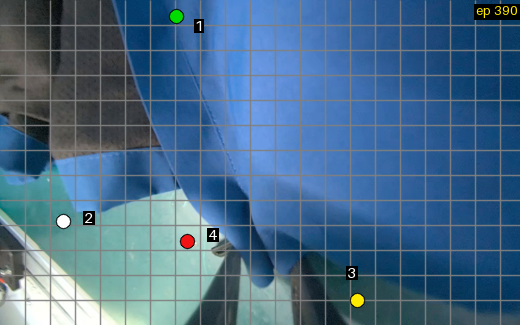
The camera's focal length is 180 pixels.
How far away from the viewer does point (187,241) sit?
127 mm.
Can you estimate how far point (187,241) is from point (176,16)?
124 mm.
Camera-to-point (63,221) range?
194 mm.
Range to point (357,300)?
88 mm.
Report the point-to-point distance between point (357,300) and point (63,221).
278 mm.
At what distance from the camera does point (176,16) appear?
76 mm.
